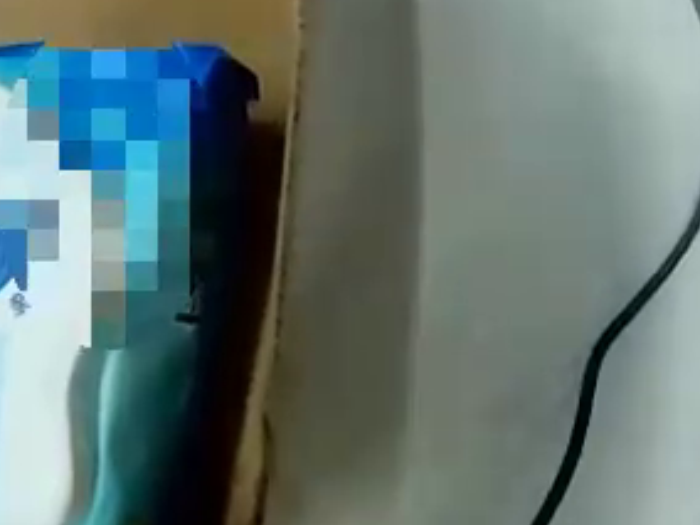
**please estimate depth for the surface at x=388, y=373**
~5.4 inches

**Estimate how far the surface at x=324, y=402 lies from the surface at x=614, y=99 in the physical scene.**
~5.6 inches

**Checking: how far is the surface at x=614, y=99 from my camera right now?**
~6.3 inches

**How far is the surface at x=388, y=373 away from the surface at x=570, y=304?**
~2.3 inches

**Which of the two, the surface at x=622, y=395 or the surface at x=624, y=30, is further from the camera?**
the surface at x=624, y=30

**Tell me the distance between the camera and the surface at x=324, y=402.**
~5.3 inches

